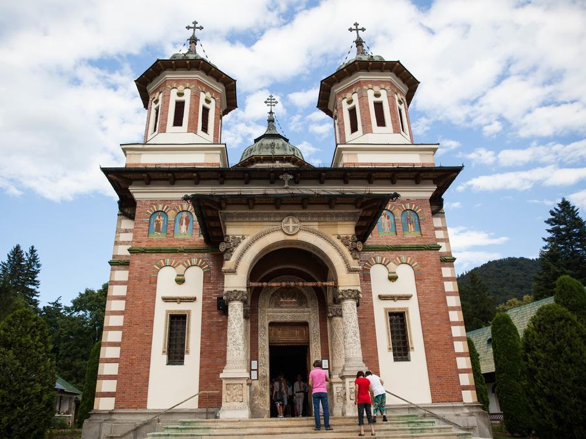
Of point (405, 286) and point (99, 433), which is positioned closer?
point (99, 433)

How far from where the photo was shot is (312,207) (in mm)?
14480

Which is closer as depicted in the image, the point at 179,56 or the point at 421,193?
the point at 421,193

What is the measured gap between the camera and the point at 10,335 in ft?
45.0

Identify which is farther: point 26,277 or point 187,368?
point 26,277

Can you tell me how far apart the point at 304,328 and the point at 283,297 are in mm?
1400

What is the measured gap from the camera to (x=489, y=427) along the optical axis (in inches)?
588

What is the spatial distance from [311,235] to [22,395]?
10015 mm

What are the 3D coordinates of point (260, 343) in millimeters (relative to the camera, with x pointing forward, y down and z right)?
(16065, 4534, -1180)

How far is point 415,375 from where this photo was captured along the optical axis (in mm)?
15432

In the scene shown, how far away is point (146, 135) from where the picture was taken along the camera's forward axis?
2093 centimetres

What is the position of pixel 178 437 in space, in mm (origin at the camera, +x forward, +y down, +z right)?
(10303, 5139, -2701)

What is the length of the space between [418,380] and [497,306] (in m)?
47.8

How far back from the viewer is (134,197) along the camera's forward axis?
17.6m

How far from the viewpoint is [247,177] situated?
57.8ft

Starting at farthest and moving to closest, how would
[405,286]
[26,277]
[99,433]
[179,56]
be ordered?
1. [26,277]
2. [179,56]
3. [405,286]
4. [99,433]

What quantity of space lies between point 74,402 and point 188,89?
31841mm

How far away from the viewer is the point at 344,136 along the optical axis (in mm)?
21465

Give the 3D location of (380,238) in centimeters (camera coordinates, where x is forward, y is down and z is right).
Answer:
(1738, 76, 342)

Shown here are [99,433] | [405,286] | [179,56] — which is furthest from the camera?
[179,56]

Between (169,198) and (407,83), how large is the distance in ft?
43.7

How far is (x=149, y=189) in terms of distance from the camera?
1762 centimetres

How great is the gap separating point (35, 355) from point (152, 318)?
12.3ft
